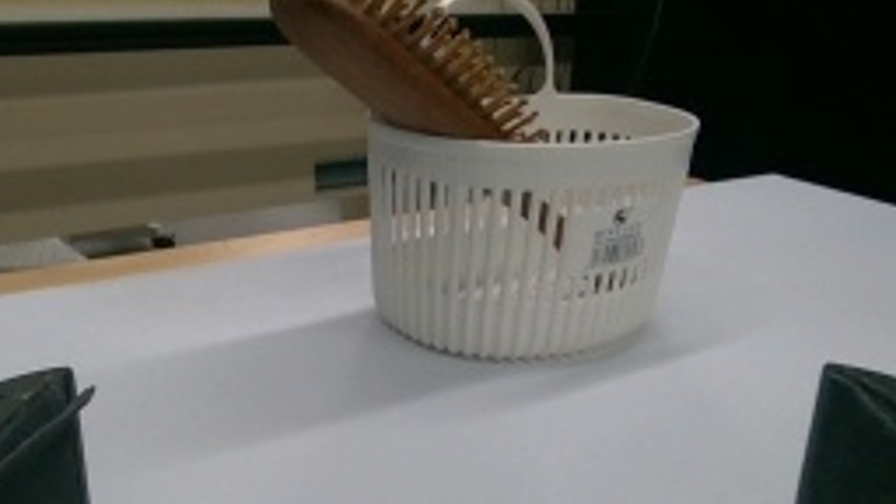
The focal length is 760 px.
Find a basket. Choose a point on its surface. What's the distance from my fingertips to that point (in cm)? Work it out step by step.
Where the fingertips would meet: at (423, 400), depth ≈ 11.4 cm
Basket: at (519, 225), depth ≈ 31.5 cm
Forward = object depth − fingertip depth = 31.5 − 11.4 = 20.1 cm
Right of the fingertips ≈ 5.7 cm
Down from the fingertips ≈ -5.9 cm
Total distance = √(forward² + right² + down²) = √(20.1² + 5.7² + (-5.9)²) = 21.7 cm
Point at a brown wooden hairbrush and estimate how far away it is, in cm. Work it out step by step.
Position in the image: (386, 43)
Opposite edges: (371, 106), (447, 14)
Apparent size = √((447 − 371)² + (106 − 14)²) = 119 px
True size ≈ 4.5 cm
Distance from the camera = focal length × true size ÷ apparent size = 760 × 4.5 ÷ 119 = 28.7 cm
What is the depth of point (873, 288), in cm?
44.3
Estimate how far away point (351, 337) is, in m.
0.375
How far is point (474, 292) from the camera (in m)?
0.335
